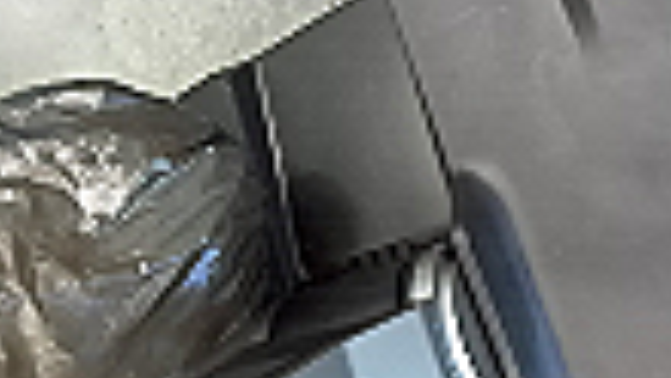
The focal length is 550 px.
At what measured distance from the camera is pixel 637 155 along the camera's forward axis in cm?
36.6

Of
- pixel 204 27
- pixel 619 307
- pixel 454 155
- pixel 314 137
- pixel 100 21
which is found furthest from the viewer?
pixel 100 21

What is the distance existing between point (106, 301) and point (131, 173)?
0.275 feet

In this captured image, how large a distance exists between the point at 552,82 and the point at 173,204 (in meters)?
0.28

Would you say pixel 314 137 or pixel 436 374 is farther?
pixel 314 137

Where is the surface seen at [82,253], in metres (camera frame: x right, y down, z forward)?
(-0.160, 0.041, 0.362)

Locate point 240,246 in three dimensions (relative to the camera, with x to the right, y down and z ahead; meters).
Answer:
(-0.068, 0.042, 0.406)

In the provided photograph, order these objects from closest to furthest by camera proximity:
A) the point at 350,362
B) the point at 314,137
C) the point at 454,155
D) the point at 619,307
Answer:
the point at 350,362, the point at 619,307, the point at 454,155, the point at 314,137

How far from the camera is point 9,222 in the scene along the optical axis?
14.27 inches

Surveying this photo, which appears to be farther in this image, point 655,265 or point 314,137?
point 314,137

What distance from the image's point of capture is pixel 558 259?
0.39 m

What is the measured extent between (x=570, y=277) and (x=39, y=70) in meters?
1.05

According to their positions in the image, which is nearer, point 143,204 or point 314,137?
point 143,204

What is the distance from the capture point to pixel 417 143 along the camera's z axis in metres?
0.48

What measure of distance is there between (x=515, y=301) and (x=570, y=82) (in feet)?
0.54

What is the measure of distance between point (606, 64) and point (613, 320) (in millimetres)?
180

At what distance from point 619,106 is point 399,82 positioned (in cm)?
19.2

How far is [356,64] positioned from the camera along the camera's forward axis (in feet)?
1.75

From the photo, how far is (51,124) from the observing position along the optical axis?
1.253ft

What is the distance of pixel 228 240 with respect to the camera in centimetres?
39.7

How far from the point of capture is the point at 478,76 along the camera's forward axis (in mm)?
419

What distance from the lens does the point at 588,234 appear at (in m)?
0.38

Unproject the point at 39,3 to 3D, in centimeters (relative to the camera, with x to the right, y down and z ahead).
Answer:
(-54.1, -34.3, 105.4)
